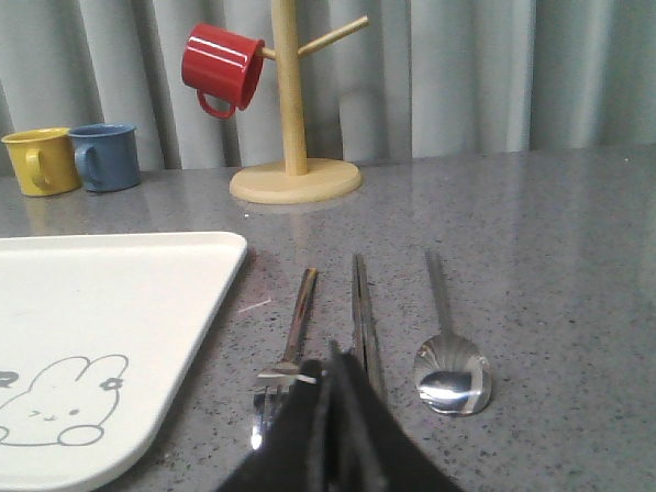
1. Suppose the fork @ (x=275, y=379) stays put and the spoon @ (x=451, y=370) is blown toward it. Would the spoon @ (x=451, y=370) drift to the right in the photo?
no
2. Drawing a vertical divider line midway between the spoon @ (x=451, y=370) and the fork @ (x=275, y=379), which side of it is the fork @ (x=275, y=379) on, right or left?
left
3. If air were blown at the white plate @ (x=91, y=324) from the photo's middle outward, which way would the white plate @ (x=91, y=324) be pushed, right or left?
left
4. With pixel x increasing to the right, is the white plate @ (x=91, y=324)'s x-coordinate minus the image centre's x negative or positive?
negative
